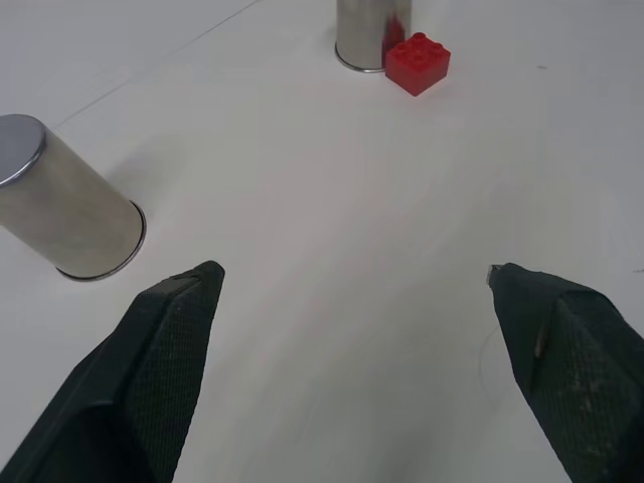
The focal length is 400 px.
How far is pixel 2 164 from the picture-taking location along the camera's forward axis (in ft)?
0.55

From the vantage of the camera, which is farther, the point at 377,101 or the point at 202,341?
the point at 377,101

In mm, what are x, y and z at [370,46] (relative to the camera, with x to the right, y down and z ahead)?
(34, -137, 275)

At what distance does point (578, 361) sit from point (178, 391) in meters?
0.07

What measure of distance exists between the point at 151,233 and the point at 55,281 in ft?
0.21

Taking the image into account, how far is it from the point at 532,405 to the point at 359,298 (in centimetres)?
12.6

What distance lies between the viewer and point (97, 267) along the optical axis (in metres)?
0.23

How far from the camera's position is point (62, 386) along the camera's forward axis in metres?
0.06

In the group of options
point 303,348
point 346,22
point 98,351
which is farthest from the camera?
point 346,22

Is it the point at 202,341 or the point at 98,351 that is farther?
the point at 202,341

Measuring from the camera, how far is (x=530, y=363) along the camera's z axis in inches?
3.14

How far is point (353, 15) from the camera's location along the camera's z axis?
26.2cm

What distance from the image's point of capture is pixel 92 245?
212mm

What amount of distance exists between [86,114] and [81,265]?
0.481 ft

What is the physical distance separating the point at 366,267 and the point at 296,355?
60mm

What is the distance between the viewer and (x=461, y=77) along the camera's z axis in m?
0.27

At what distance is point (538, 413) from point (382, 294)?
126mm

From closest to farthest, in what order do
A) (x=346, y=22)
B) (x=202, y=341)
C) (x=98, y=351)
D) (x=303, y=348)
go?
1. (x=98, y=351)
2. (x=202, y=341)
3. (x=303, y=348)
4. (x=346, y=22)

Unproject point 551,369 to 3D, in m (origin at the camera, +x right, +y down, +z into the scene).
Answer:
(0.043, 0.024, 0.073)

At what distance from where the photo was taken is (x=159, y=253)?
0.777 ft

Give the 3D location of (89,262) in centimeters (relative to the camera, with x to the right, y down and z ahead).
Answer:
(-13.0, 1.1, 21.9)

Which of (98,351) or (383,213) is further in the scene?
(383,213)

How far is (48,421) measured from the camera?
56 mm
